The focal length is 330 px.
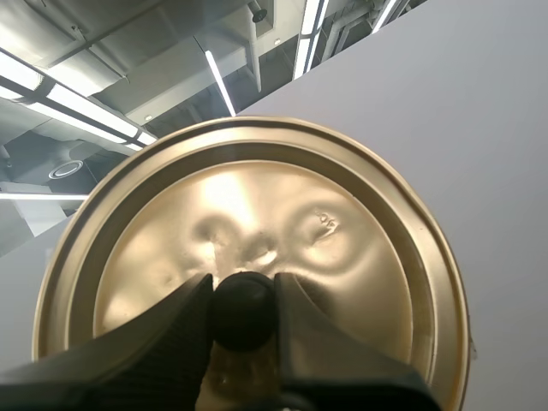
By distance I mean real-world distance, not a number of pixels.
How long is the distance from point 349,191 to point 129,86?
2513 millimetres

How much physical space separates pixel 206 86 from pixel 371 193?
9.191ft

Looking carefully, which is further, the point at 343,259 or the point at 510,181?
the point at 510,181

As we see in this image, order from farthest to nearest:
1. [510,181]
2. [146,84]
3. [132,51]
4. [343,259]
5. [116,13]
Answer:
[146,84]
[132,51]
[116,13]
[510,181]
[343,259]

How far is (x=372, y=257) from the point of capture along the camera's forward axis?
142 mm

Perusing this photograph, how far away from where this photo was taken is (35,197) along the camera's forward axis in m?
2.229

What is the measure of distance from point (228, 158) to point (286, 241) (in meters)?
0.047

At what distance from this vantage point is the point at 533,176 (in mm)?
418

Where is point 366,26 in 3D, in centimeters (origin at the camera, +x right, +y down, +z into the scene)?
(73.3, -152.5, 281.8)

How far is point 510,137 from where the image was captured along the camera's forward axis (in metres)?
0.419

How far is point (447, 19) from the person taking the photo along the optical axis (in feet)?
1.539

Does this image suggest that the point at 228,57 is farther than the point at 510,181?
Yes

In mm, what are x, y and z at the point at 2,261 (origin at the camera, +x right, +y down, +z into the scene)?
(-367, 75, 435)

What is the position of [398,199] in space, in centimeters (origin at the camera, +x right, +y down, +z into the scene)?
(5.0, -0.2, 14.0)

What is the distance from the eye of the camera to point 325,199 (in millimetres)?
149

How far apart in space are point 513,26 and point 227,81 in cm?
264.2

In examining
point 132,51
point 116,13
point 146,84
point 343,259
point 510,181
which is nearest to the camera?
point 343,259

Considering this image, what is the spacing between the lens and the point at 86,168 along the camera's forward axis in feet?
8.181

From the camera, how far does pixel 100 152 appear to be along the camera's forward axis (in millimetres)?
2530

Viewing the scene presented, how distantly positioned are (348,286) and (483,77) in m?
0.436

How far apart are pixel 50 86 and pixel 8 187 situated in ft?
5.098

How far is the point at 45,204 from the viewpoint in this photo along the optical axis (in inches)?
90.15

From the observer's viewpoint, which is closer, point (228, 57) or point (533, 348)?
point (533, 348)
